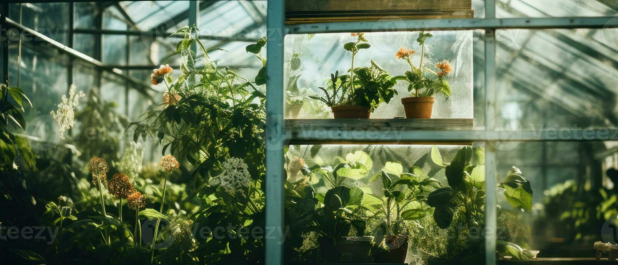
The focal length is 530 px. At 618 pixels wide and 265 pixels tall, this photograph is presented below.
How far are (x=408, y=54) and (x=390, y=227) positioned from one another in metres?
0.85

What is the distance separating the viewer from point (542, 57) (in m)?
2.46

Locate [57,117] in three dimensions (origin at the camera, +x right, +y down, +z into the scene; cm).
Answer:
(-157, -10, 333)

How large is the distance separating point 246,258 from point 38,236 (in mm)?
1473

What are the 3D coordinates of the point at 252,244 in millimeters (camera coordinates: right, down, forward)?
(-312, 619, 2958)

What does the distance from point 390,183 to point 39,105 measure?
165 inches

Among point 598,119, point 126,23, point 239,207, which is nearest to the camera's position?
point 598,119

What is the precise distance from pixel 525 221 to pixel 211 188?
1.66m

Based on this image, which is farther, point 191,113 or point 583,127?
point 191,113

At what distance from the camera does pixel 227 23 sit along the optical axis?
7.51m

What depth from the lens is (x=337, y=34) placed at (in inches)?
102

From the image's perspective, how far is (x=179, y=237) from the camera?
3.04 metres

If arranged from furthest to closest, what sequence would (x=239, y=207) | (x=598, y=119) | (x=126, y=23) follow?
1. (x=126, y=23)
2. (x=239, y=207)
3. (x=598, y=119)

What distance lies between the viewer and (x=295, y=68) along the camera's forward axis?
8.36 feet

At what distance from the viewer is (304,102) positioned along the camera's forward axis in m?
2.56

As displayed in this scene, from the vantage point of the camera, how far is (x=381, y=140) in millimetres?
2487

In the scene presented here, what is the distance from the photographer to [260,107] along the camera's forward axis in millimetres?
3197

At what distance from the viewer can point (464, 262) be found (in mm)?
2444

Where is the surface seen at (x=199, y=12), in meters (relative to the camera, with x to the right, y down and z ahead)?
(-1.47, -1.61, 7.13)

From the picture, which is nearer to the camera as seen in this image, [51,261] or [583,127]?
[583,127]

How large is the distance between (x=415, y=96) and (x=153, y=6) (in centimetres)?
539

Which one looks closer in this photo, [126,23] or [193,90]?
[193,90]

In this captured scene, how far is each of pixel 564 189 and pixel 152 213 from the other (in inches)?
91.3
